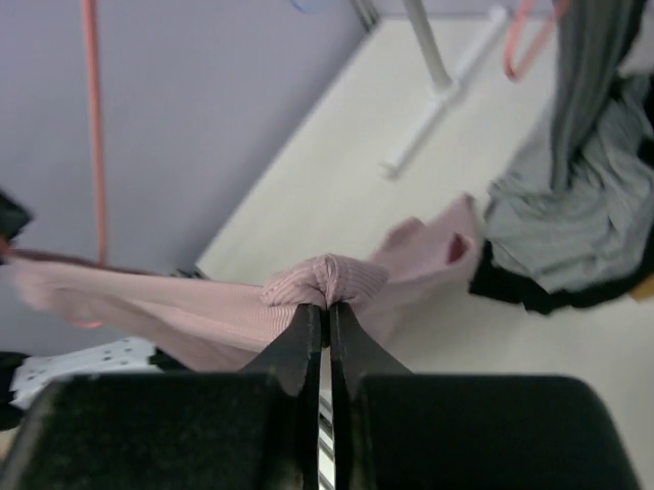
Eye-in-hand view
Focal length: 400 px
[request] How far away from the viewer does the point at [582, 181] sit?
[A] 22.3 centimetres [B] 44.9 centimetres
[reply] [B] 44.9 centimetres
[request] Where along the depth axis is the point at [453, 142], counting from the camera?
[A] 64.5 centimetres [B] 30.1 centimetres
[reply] [A] 64.5 centimetres
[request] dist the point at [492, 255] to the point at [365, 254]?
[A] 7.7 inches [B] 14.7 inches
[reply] [A] 7.7 inches
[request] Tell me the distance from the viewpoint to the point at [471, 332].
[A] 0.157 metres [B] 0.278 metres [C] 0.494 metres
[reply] [C] 0.494 metres
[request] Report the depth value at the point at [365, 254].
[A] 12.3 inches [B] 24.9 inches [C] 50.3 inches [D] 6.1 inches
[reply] [B] 24.9 inches
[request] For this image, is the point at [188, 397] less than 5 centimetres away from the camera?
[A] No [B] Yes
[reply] [B] Yes
